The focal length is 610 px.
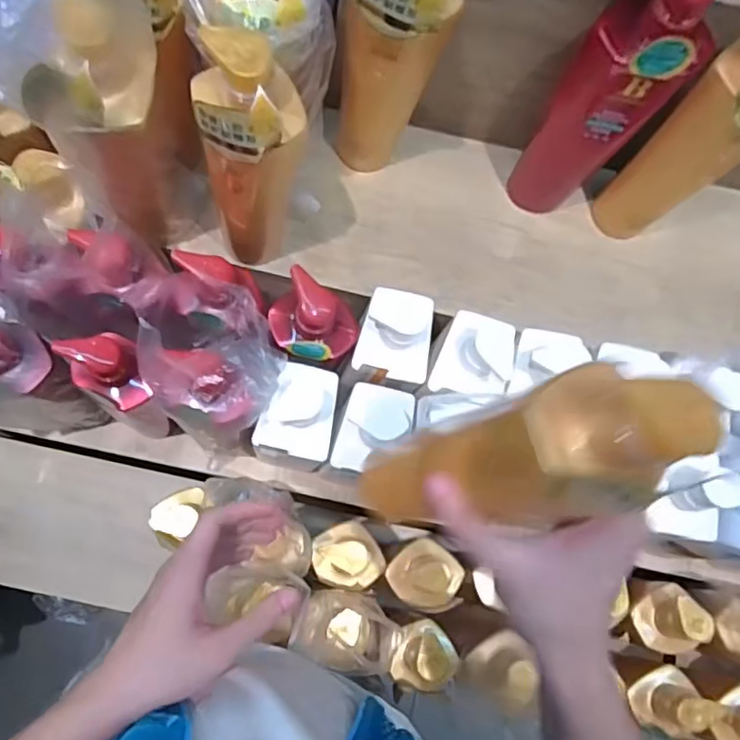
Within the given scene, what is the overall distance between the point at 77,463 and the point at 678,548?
75.4 cm

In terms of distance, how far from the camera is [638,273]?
0.70 meters

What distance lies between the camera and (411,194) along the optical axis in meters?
0.69

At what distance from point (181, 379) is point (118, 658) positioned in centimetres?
22.1

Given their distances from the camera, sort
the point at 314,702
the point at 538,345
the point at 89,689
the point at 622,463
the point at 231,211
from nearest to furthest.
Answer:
the point at 622,463 → the point at 89,689 → the point at 314,702 → the point at 231,211 → the point at 538,345

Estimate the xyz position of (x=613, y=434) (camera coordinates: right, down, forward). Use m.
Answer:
(0.103, 0.031, 0.286)

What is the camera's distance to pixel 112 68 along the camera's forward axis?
41.8 centimetres

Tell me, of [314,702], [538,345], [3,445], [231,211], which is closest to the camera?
[314,702]

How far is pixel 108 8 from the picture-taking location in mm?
399

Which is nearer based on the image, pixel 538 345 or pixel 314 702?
pixel 314 702

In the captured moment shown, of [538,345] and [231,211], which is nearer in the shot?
[231,211]

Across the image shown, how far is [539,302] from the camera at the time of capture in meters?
0.68

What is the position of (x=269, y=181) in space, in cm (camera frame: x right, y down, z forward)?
(-9.2, -16.0, 55.4)

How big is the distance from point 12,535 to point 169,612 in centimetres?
54.4

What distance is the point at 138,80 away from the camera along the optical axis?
0.44 metres

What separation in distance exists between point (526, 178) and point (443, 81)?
0.13 metres

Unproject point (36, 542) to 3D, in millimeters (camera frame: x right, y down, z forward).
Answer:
(-467, 240, 771)

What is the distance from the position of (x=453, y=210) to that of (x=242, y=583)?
449 mm

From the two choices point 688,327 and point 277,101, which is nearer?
point 277,101

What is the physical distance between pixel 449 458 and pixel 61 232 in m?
0.39

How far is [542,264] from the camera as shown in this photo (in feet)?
2.24

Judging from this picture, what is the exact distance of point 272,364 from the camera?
484mm

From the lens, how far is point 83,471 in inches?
31.22
